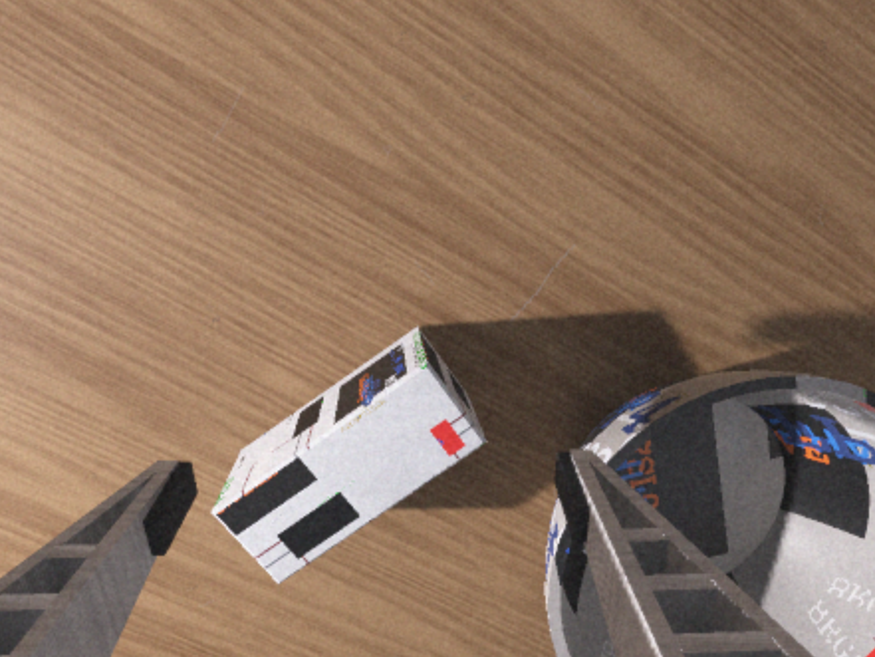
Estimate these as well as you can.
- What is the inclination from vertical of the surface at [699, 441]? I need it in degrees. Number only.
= 90
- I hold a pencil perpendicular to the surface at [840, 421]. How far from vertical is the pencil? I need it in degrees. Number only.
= 69
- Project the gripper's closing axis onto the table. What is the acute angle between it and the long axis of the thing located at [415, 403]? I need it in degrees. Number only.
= 34
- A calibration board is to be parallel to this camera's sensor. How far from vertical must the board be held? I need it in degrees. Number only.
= 75
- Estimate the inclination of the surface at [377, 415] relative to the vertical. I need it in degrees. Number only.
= 89
